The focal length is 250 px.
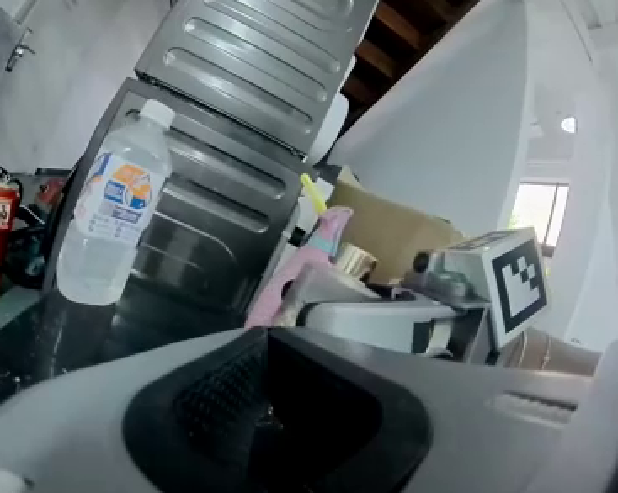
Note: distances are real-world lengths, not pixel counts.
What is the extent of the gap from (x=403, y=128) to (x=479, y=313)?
1.799 m

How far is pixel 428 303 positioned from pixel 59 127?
3.020 m

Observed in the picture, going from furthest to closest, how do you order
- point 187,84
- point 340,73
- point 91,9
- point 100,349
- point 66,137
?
point 66,137 → point 91,9 → point 340,73 → point 187,84 → point 100,349

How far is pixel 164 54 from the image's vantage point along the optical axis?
1.364ft

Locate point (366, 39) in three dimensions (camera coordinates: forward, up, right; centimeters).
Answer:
(144.2, 143.8, 46.2)

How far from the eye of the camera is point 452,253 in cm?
19.5

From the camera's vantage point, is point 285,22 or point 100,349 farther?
point 285,22

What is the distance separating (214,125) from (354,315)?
0.540 m

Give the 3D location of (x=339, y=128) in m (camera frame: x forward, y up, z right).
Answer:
(0.682, 0.336, 0.095)

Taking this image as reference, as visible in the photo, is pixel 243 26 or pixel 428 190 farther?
pixel 428 190

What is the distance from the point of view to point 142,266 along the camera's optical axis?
52.7 cm

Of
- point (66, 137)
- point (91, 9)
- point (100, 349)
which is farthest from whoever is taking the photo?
point (66, 137)

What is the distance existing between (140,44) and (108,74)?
1.940 feet

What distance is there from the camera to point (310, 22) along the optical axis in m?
0.522

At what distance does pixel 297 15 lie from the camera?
0.504 m

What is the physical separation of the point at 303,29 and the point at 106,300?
2.395 ft

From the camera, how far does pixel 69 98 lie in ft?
4.861

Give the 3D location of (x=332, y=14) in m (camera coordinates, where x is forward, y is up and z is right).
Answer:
(0.536, 0.640, 0.091)

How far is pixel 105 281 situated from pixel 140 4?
11.145 feet

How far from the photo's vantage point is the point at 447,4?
113.1 centimetres

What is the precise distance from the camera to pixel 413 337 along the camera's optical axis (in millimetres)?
155

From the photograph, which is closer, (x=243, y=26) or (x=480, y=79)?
(x=243, y=26)

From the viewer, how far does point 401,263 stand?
567 millimetres
